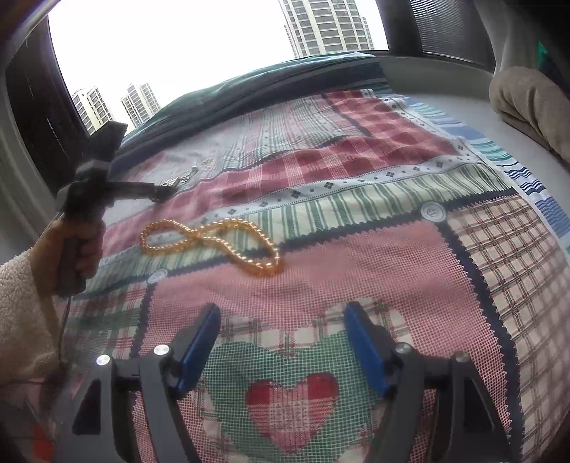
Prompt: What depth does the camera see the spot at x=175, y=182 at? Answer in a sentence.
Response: The estimated depth of the spot at x=175, y=182 from the camera is 320 mm.

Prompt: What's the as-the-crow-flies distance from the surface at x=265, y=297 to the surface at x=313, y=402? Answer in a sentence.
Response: The real-world distance between the surface at x=265, y=297 and the surface at x=313, y=402 is approximately 73 mm.

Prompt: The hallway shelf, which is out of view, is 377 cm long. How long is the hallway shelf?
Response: 377 cm

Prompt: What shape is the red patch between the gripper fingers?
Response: A heart

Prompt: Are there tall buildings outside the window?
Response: Yes, tall buildings can be seen outside.

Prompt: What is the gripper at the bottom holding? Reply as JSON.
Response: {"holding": null}

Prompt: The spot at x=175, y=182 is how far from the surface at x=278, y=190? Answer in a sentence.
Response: The straight-line distance between the surface at x=278, y=190 and the spot at x=175, y=182 is 205 mm.

